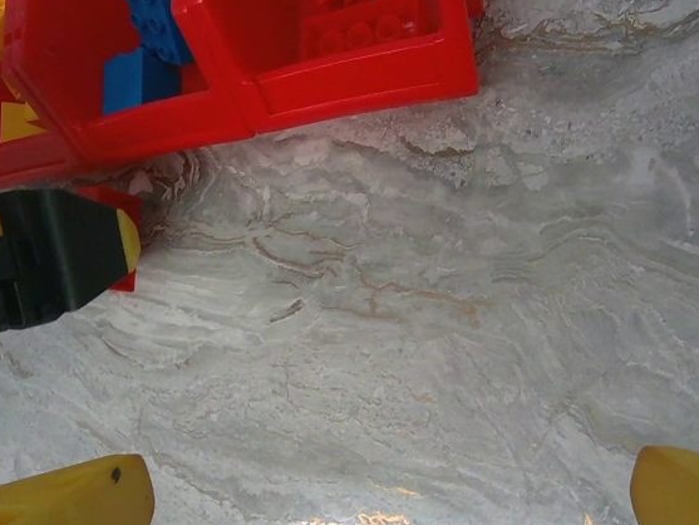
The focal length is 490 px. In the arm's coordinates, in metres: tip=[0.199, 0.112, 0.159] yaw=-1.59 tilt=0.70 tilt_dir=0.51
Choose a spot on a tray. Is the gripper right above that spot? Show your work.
Tray: at (349, 89)
Spot straight below the gripper: (514, 406)
Error right in the picture: about -0.061 m
Error up in the picture: about 0.147 m
Picture right, in the arm's axes = (cos(yaw), sin(yaw)) = (cos(-1.59), sin(-1.59)) = (-0.019, -1.000)
Picture up, in the arm's axes = (-sin(yaw), cos(yaw)) = (1.000, -0.019)
Move = error right * picture right + error up * picture up = -0.061 * (-0.019, -1.000) + 0.147 * (1.000, -0.019) = (0.148, 0.058) m
New position = tip + move = (0.199, 0.112) + (0.148, 0.058) = (0.347, 0.170) m
Length of the move = sqrt(0.148^2 + 0.058^2) = 0.159 m
Lined up (within 0.02 m)? 0.159 >= 0.02, so no
